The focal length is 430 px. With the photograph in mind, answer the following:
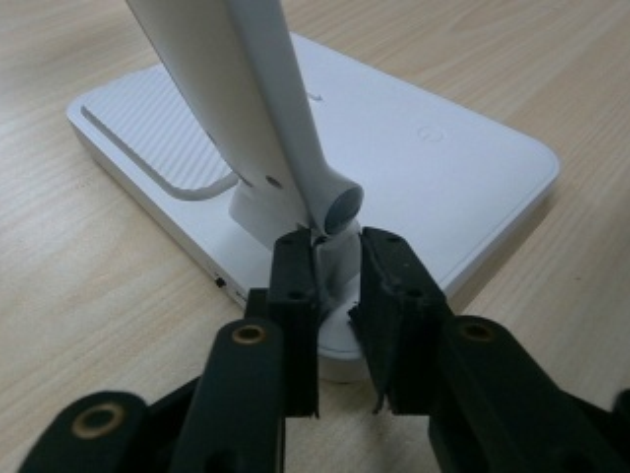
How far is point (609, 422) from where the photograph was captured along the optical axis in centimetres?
5.8

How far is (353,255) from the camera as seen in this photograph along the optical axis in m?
0.103

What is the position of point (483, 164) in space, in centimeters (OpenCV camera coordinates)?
(6.0, -2.6, 15.3)

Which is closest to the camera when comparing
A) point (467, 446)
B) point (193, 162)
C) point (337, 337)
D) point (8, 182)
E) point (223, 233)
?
point (467, 446)

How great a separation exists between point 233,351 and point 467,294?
0.094m

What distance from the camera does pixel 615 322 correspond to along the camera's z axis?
127 millimetres

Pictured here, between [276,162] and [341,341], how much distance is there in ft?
0.143

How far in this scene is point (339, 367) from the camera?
9.6 centimetres

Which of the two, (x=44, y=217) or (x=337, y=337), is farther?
(x=44, y=217)

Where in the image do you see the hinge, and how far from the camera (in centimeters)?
(329, 259), 9.9 centimeters

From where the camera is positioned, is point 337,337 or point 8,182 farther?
point 8,182

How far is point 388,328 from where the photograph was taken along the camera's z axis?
0.078 meters

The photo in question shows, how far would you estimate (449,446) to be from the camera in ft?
0.227

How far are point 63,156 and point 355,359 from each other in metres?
0.166

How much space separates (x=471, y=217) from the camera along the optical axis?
0.446 feet

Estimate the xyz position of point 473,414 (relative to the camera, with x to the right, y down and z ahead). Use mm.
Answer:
(21, 24, 58)

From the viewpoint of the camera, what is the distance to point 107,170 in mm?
179

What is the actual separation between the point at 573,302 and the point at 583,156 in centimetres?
7.5
